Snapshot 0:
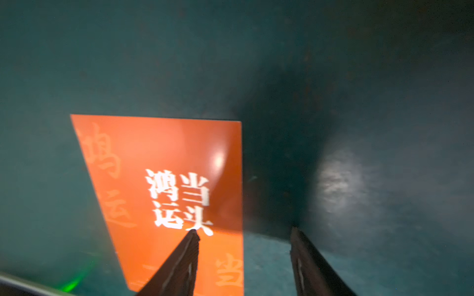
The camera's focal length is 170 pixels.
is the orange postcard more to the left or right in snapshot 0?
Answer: Left
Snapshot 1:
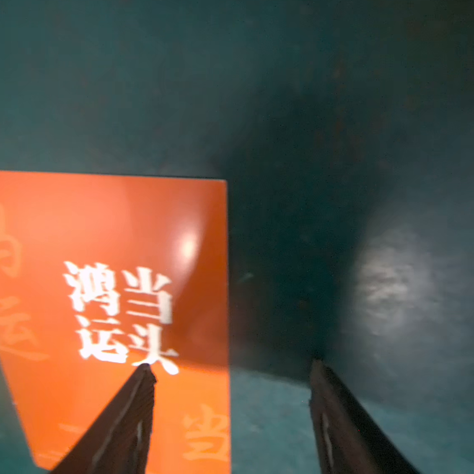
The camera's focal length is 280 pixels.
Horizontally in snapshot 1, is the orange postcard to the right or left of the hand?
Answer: Left
